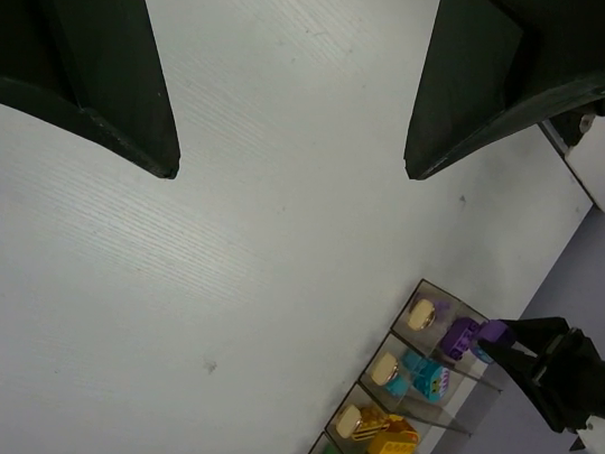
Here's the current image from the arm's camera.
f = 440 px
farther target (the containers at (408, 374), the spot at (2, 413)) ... the containers at (408, 374)
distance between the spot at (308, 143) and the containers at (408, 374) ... 0.298 metres
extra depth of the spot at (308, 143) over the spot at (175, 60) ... 0.083 metres
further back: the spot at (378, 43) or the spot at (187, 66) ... the spot at (378, 43)
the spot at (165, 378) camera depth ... 0.423 metres
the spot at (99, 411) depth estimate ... 0.400 metres
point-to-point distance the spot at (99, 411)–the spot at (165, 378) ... 0.063 metres
